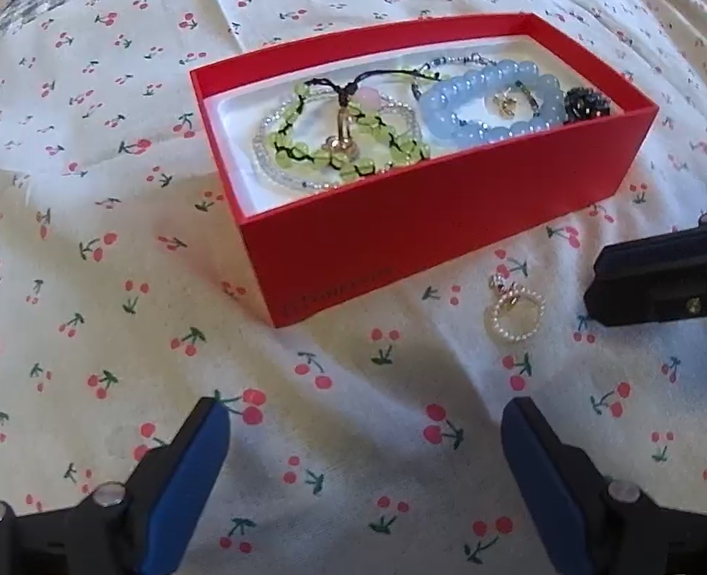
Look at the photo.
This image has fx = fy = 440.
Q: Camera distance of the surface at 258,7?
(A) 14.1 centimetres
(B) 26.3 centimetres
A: (B) 26.3 centimetres
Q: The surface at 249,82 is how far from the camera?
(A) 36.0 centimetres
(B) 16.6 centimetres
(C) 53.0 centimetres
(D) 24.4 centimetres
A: (B) 16.6 centimetres
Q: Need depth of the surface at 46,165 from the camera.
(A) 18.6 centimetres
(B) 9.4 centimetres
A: (A) 18.6 centimetres
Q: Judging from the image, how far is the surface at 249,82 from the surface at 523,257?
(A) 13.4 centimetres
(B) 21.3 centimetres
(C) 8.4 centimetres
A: (A) 13.4 centimetres
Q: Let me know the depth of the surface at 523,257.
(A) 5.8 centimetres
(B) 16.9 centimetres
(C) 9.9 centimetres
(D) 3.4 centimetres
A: (B) 16.9 centimetres
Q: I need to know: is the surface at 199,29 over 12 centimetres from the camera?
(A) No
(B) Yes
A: (B) Yes
